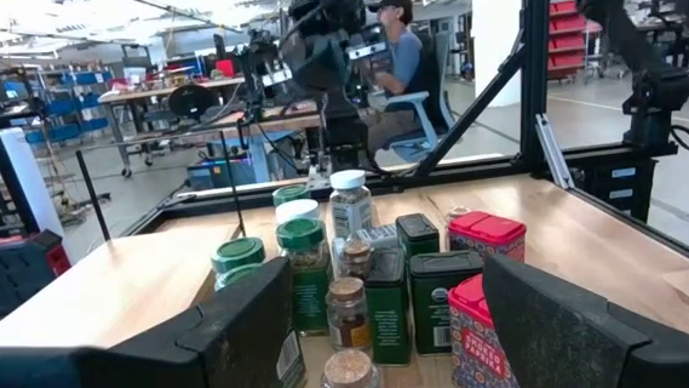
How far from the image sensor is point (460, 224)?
380mm

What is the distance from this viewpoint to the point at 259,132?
2182mm

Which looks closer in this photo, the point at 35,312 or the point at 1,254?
the point at 35,312

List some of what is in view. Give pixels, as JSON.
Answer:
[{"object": "seated person", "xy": [402, 47]}]

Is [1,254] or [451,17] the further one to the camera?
[451,17]

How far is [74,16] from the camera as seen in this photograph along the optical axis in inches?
139.33

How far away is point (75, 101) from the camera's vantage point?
12.381ft

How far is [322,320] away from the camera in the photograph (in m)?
0.37

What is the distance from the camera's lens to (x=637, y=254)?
438 mm

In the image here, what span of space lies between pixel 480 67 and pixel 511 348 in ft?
14.16

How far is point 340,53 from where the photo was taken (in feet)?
1.53

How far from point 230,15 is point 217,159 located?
1.64 metres

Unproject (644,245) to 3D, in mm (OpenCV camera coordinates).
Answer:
(358, 61, 453)

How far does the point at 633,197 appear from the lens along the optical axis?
0.76m

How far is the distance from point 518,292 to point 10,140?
2667 millimetres

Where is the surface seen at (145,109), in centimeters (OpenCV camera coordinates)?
(-185.4, -78.4, 370.9)

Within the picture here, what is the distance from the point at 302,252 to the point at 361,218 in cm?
16.8

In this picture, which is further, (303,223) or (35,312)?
(35,312)
